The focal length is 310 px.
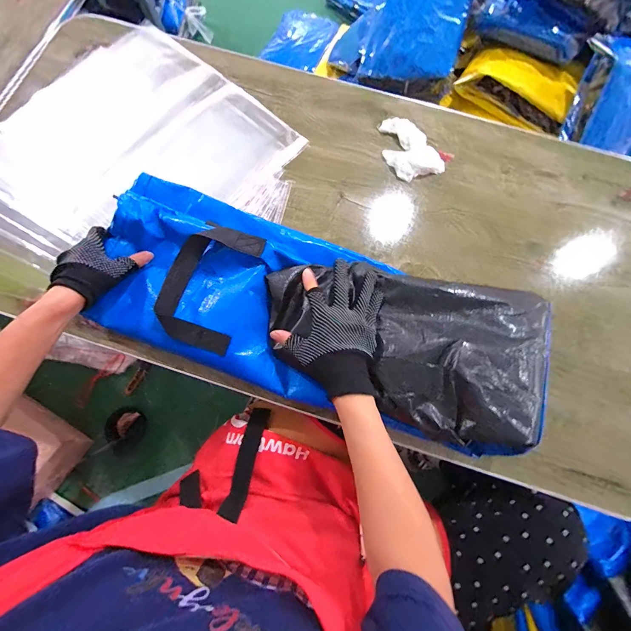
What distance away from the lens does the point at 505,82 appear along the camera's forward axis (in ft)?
2.403

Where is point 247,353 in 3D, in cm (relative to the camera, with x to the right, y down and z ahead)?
(-9.4, 5.2, 42.4)

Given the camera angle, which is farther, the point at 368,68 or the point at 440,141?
the point at 368,68

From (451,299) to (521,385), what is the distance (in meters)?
0.130

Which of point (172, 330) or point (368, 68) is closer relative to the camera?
point (172, 330)

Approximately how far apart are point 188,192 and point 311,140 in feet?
0.783

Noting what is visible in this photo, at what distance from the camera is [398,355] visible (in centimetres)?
38.4

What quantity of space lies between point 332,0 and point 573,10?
38.96 inches

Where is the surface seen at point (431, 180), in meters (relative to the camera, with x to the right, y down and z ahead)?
(0.203, -0.237, 0.539)

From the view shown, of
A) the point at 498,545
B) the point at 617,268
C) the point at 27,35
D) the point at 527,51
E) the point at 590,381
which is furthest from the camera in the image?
the point at 527,51

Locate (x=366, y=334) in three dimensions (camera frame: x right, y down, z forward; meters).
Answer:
(0.063, 0.024, 0.379)

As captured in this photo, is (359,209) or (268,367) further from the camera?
(359,209)

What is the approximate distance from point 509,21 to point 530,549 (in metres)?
1.065

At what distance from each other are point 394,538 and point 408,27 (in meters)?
1.048

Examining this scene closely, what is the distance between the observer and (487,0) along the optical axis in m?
0.735

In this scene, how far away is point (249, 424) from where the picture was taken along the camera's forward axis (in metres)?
0.485

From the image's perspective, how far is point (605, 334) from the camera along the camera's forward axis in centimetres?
48.1

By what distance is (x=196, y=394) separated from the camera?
903 mm

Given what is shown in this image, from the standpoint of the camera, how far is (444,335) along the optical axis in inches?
15.20

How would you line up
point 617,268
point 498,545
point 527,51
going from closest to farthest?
point 498,545
point 617,268
point 527,51

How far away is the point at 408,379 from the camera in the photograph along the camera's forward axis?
0.374 m

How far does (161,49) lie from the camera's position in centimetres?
60.4

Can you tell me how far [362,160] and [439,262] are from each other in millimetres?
226
